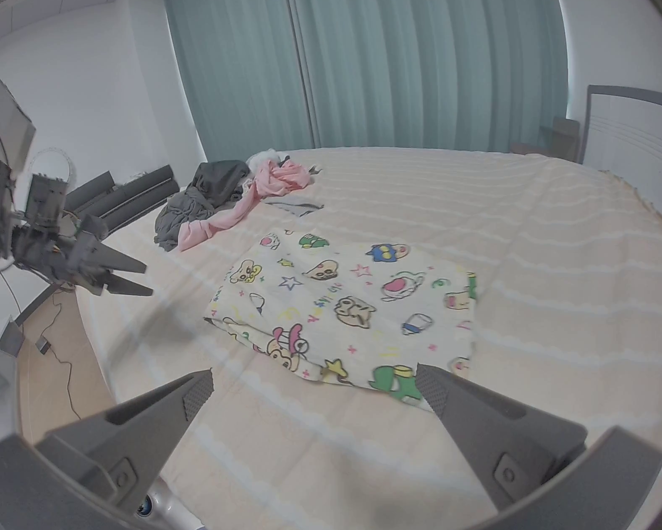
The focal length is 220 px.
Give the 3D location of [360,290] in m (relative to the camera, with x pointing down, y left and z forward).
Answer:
(0.031, -0.036, 0.267)

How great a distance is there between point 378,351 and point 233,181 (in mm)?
642

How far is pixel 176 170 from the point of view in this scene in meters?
1.968

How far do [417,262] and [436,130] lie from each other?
1360mm

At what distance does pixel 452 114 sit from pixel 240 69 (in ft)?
5.663

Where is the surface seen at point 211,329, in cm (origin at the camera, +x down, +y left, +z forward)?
(9.1, 16.5, 26.9)

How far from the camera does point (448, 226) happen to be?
40.1 centimetres

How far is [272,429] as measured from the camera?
6.67 inches

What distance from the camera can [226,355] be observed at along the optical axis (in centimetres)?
23.7

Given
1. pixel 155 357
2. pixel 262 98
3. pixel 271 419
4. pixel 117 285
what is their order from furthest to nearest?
pixel 262 98 → pixel 155 357 → pixel 117 285 → pixel 271 419

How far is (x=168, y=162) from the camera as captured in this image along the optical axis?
187.2 centimetres

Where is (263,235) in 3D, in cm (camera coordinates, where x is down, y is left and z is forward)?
(-6.6, 14.8, 46.4)

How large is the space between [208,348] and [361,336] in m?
0.196

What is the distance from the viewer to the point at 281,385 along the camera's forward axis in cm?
20.6

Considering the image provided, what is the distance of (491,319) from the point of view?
0.229m

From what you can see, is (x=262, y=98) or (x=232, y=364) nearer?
(x=232, y=364)

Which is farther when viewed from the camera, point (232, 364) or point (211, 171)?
point (211, 171)

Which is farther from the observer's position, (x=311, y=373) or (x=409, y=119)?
(x=409, y=119)

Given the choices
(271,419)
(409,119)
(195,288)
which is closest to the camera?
(271,419)

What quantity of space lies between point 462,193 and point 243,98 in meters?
2.006

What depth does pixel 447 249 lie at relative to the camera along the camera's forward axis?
0.344m

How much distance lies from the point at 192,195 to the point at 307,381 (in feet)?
2.103

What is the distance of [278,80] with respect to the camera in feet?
4.442
